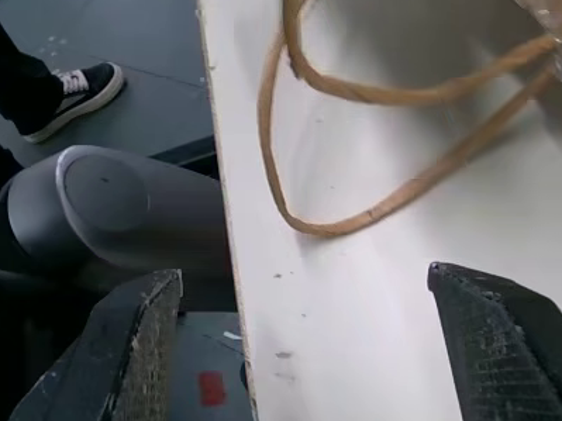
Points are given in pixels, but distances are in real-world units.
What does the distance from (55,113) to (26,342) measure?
3.717 ft

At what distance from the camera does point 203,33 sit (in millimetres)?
241

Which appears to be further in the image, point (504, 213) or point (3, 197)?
point (3, 197)

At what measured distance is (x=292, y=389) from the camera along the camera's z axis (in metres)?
0.16

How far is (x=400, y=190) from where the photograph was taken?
0.18 metres

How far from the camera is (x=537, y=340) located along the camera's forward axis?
2.78 inches

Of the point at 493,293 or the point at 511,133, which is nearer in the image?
the point at 493,293

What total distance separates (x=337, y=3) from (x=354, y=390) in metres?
0.15

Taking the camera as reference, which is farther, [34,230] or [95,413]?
[34,230]

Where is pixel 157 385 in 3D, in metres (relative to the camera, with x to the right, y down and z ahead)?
(-0.019, 0.027, 0.082)

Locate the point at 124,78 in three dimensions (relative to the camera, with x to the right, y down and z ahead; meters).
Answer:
(-0.405, -0.343, 1.424)

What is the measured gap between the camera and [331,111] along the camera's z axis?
205 millimetres

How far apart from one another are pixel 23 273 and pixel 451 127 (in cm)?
24.2

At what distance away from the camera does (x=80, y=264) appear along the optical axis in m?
0.33

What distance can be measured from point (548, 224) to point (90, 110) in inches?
53.20

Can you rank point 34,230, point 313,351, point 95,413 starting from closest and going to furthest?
point 95,413 < point 313,351 < point 34,230

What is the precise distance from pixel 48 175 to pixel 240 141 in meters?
0.18

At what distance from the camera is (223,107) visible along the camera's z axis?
21.7 centimetres

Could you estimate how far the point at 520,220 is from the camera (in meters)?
0.17

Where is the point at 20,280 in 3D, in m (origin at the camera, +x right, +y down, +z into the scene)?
(-0.143, 0.038, 0.294)

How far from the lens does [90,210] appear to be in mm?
330

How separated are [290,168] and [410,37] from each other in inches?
2.67

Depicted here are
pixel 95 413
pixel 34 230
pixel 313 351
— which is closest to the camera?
pixel 95 413
